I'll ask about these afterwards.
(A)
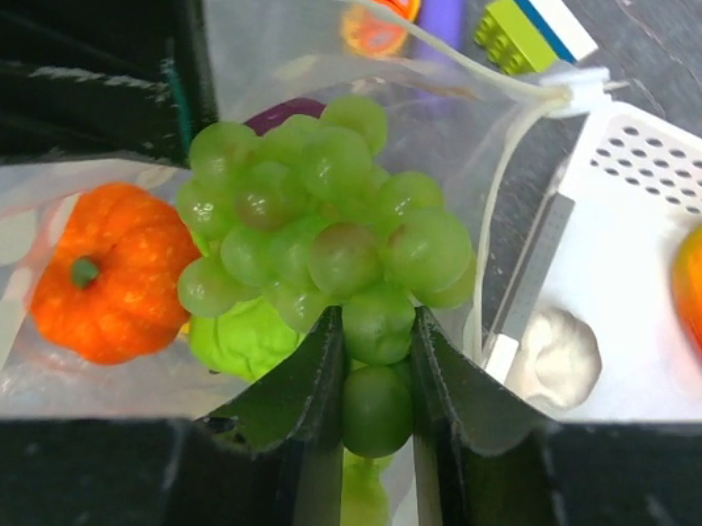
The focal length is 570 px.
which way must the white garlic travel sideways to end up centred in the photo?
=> left
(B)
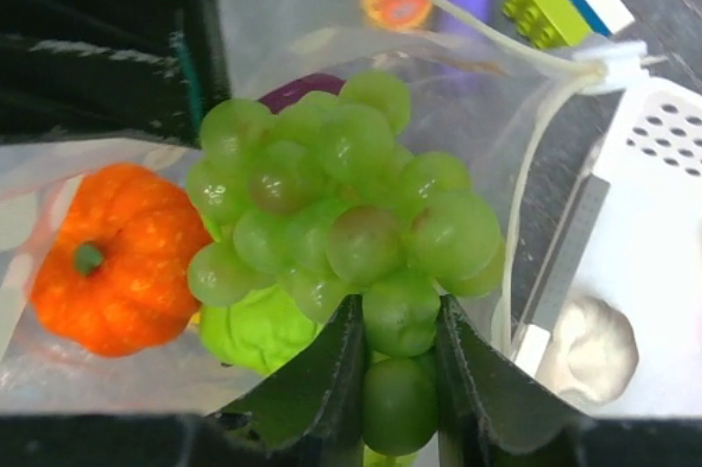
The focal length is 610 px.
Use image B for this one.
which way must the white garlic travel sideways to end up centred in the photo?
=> left
